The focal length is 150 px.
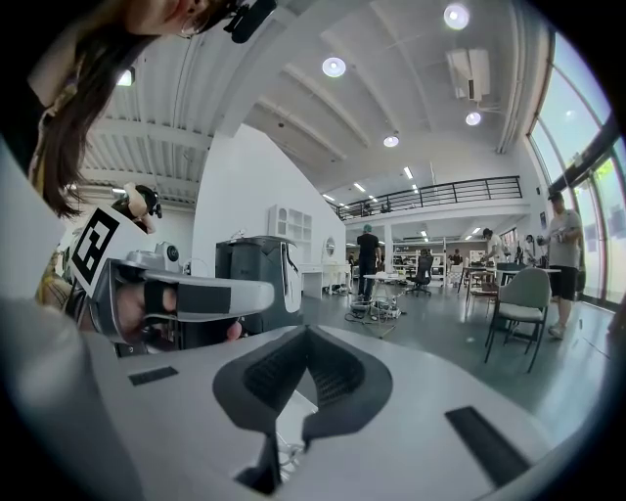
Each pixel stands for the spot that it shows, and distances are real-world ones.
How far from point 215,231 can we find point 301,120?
5358mm

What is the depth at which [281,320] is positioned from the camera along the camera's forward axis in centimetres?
137.2

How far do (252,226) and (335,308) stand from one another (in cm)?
200.6

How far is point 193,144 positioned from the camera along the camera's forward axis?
4.593 ft

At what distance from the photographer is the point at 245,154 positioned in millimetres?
2255

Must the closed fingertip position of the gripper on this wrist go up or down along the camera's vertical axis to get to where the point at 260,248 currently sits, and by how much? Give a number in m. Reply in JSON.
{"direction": "up", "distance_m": 0.095}

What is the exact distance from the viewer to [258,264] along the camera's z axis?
1.281m

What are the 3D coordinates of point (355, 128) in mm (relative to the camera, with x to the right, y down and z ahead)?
(1647, -4587, 4359)

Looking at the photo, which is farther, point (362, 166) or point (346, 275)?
point (362, 166)

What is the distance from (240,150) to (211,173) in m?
1.286

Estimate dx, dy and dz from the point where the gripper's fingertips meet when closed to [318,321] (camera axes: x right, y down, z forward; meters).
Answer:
(0.105, 0.856, 1.730)

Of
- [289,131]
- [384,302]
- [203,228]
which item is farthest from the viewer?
[289,131]

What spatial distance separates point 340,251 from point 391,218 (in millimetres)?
2518

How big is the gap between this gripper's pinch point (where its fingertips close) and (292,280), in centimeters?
147.1

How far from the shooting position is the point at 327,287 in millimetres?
3586

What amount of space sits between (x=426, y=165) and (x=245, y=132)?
7202mm

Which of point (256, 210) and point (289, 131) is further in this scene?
point (289, 131)

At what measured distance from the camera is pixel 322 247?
3.804m

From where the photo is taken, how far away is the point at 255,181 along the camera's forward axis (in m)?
2.463

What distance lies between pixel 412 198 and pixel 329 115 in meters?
4.421

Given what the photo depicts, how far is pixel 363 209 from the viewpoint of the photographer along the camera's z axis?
6175 millimetres

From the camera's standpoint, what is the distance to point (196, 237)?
1299 millimetres

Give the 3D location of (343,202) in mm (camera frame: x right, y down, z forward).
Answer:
(2225, -3436, 9529)

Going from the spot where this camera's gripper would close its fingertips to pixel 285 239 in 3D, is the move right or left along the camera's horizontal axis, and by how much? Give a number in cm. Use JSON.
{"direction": "left", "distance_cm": 26.8}

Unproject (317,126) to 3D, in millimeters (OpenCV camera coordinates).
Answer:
(241, -4712, 4502)

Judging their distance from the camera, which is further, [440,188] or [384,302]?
[440,188]

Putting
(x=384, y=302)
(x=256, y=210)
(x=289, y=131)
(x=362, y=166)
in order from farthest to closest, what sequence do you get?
1. (x=362, y=166)
2. (x=289, y=131)
3. (x=256, y=210)
4. (x=384, y=302)
